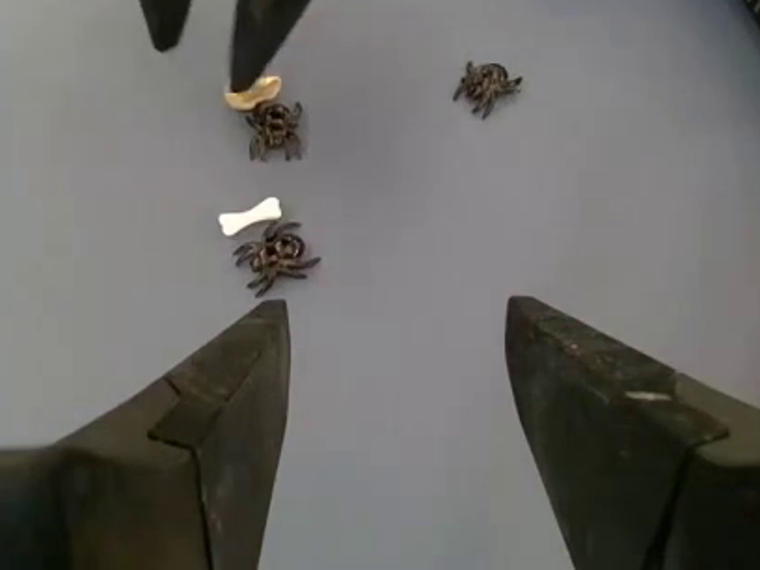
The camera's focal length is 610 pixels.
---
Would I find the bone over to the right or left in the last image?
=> Left
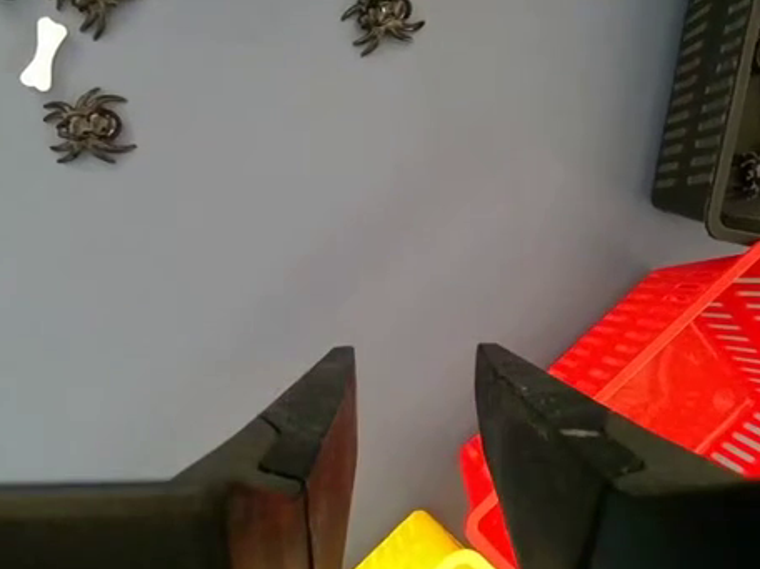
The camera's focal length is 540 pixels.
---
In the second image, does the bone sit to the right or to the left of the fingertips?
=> Left
